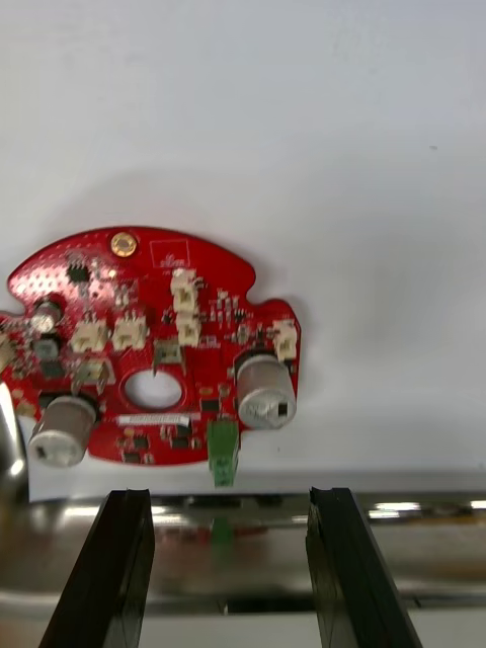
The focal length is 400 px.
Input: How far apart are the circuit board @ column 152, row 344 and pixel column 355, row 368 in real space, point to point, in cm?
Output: 6.7 centimeters
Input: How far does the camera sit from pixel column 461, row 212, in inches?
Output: 4.5 inches
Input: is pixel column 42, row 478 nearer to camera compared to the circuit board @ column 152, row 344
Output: no
